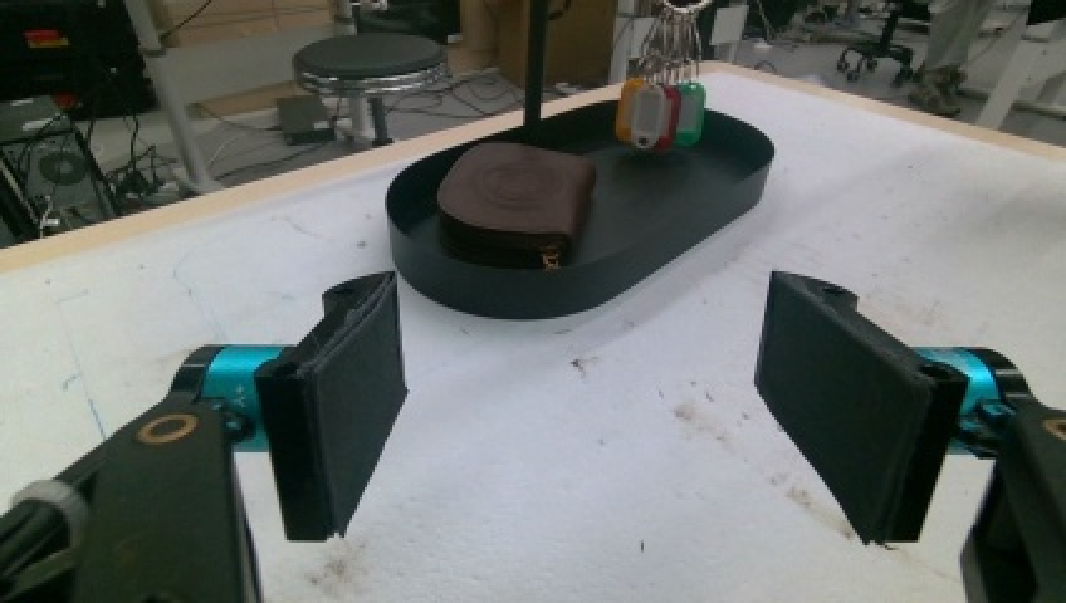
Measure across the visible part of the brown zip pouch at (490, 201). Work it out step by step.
Real span: about 8.4 cm
Edges: (438, 191), (581, 219)
Apparent span = sqrt((581 - 438)^2 + (219 - 191)^2) = 146 px
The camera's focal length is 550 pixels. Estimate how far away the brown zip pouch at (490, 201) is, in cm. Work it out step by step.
Distance = focal length * real span / apparent span = 550 * 8.4 / 146 = 31.6 cm
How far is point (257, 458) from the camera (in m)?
0.207
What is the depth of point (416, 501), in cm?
19.4
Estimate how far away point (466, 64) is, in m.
2.710
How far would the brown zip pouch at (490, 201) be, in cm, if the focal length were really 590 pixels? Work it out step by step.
Distance = focal length * real span / apparent span = 590 * 8.4 / 146 = 33.9 cm
